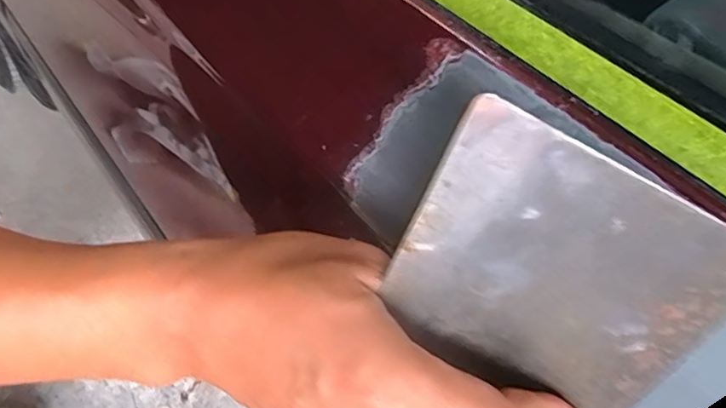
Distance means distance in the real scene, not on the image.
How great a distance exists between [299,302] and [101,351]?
7.9 centimetres

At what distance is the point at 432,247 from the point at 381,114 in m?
0.091

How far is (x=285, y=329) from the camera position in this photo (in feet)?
0.600

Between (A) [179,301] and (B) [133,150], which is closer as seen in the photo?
(A) [179,301]

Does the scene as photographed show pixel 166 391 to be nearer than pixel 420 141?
No

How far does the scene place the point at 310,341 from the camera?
0.179 m

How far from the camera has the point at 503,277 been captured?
18.5 cm

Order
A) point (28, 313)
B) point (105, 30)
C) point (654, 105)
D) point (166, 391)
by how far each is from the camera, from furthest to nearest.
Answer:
point (166, 391), point (105, 30), point (654, 105), point (28, 313)

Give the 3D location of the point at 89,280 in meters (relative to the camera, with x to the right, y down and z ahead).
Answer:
(-0.101, 0.029, 0.191)

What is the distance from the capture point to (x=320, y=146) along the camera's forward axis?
27.2 cm

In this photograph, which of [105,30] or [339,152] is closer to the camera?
[339,152]

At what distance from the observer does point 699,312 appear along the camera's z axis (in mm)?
181

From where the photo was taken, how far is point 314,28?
1.045 feet

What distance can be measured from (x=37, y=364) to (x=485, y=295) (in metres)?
0.166

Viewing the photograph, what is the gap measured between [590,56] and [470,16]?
51 millimetres

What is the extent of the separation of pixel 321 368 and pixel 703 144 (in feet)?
0.493

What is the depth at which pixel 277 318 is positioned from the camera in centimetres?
18.5

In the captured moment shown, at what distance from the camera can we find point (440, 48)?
0.795 ft

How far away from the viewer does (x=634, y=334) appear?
0.188 metres

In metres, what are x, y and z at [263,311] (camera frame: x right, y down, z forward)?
(-0.035, 0.037, 0.187)

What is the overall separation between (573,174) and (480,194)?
0.084 feet

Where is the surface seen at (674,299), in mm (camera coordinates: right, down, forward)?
(92, 28, 180)

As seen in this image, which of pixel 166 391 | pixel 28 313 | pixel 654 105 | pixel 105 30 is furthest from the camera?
pixel 166 391
